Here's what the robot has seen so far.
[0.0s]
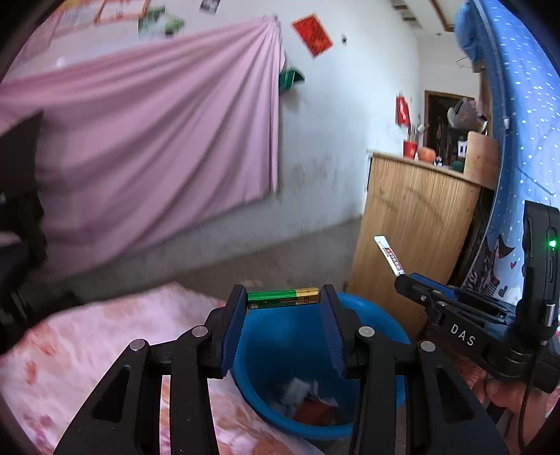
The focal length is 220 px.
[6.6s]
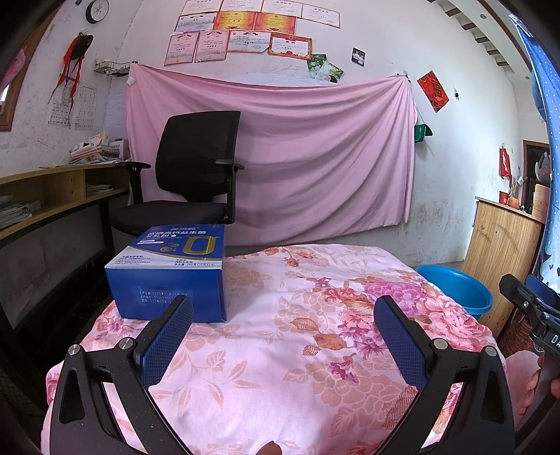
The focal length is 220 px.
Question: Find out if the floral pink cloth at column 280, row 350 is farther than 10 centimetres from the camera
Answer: Yes

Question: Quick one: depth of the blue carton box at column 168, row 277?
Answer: ~20.0 centimetres

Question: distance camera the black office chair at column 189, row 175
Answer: ~96.0 centimetres

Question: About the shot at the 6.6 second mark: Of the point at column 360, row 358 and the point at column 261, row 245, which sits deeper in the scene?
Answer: The point at column 261, row 245

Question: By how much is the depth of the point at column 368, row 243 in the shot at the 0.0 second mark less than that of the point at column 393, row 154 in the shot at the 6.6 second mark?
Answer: 44.7 centimetres

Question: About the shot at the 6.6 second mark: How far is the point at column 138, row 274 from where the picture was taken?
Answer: ~19.1 centimetres

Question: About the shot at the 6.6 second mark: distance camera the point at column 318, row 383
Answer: ~15.3 centimetres

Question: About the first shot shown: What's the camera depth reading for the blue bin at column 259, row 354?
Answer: ~31.0 centimetres

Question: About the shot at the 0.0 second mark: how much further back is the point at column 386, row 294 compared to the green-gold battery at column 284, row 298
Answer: ~62.3 centimetres

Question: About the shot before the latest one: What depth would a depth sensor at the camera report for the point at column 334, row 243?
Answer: ~158.8 centimetres

